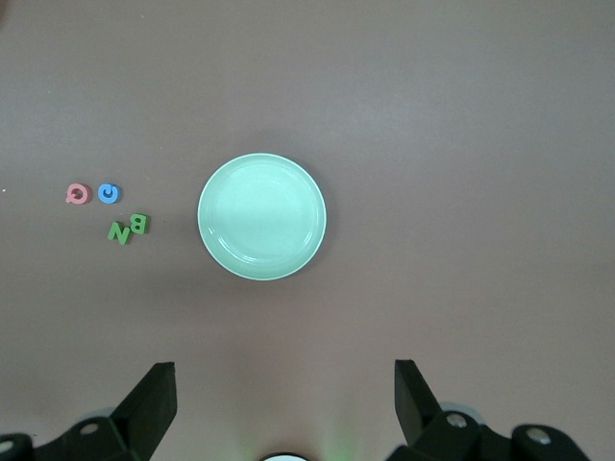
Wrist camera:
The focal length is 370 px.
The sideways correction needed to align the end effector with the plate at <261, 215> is 6.1 centimeters left.
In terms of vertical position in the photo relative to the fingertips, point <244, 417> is further down.
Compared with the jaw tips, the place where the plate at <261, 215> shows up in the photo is higher.
